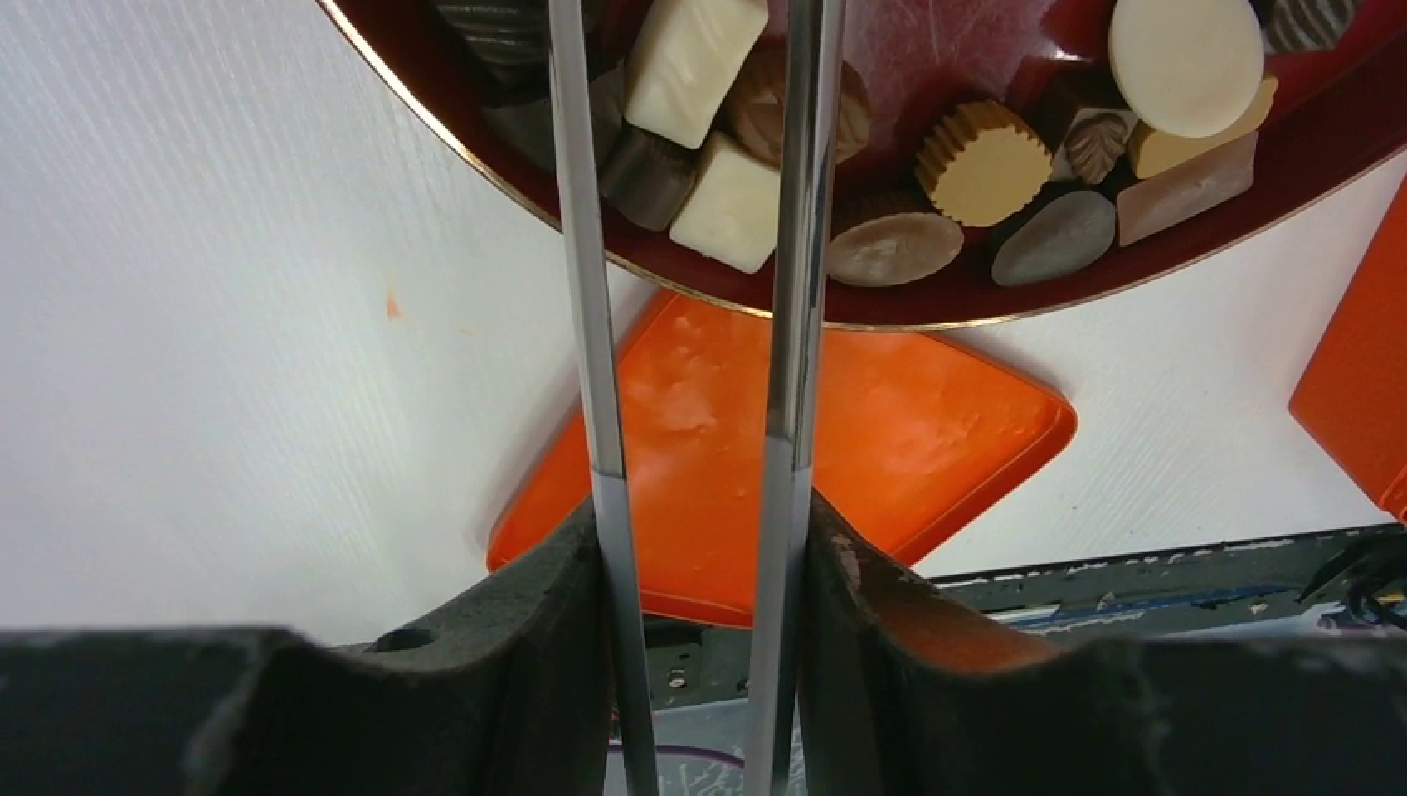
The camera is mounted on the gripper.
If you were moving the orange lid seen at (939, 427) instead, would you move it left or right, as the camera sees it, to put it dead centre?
left
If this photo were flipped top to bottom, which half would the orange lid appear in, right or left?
right
